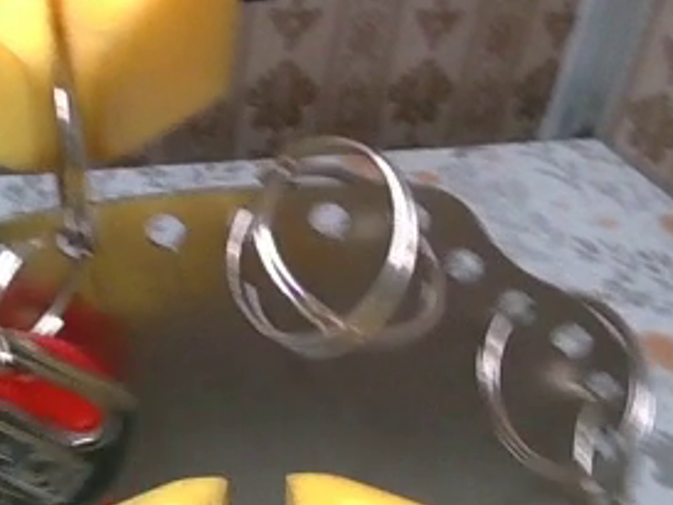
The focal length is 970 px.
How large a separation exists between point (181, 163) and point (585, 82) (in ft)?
1.428

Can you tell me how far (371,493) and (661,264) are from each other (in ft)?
2.359

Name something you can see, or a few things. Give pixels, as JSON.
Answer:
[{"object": "keys", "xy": [1, 432]}, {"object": "red tag", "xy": [53, 383]}]

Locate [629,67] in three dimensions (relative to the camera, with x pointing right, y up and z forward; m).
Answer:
(0.283, 0.180, 0.947)

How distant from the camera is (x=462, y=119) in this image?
3.122 ft

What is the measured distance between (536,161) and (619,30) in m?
0.172

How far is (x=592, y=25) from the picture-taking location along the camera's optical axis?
3.072ft

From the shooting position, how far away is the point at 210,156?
0.850 metres

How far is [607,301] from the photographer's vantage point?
27.79 inches

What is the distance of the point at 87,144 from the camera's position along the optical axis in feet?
0.316

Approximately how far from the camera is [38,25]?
0.297ft

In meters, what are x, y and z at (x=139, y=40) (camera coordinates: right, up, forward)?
(-0.020, 0.022, 0.097)

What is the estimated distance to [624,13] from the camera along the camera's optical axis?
920 millimetres

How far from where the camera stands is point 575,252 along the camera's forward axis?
2.469 feet
